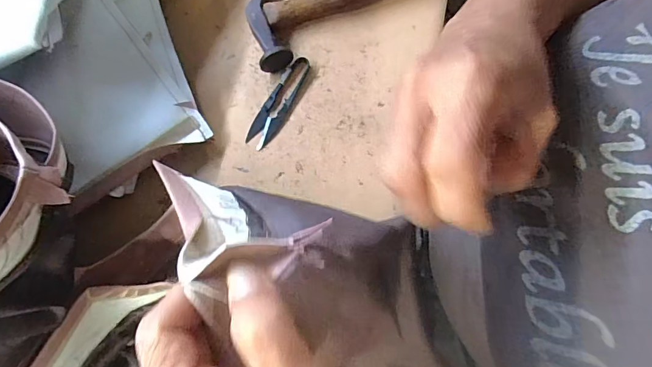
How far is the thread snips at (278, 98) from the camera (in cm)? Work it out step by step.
Endpoints: (309, 62), (256, 148)
Real size ≈ 10.0 cm
Apparent size = √((309 − 256)² + (148 − 62)²) = 101 px
Focal length ≈ 410 px
Depth = focal length × real size ÷ apparent size = 410 × 10.0 ÷ 101 = 40.6 cm
